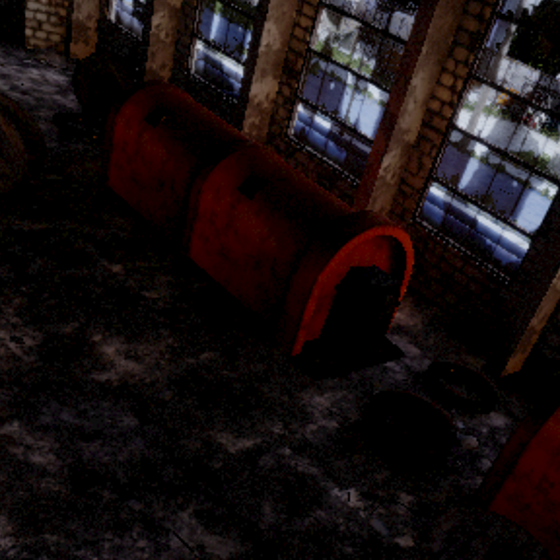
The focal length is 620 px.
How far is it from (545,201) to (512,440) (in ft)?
82.6

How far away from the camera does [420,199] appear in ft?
45.2

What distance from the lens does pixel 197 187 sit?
1179 cm

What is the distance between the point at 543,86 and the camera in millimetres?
52007

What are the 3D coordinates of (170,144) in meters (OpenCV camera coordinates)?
(-1.87, -2.30, 12.55)

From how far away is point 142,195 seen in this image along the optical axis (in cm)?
1321

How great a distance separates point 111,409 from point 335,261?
12.5ft

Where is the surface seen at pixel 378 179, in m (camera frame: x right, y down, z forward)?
(2.18, -2.00, 13.66)

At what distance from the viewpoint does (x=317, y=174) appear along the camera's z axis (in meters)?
16.1

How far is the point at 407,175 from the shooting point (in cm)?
1400

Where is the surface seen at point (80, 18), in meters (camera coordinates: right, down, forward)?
(-5.88, -7.73, 22.63)

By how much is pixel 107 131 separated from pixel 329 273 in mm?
6396

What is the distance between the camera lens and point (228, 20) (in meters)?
47.4

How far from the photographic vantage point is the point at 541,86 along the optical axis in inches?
2170

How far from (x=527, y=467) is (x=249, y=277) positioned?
5.69 meters

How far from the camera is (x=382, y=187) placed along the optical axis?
13.9 metres
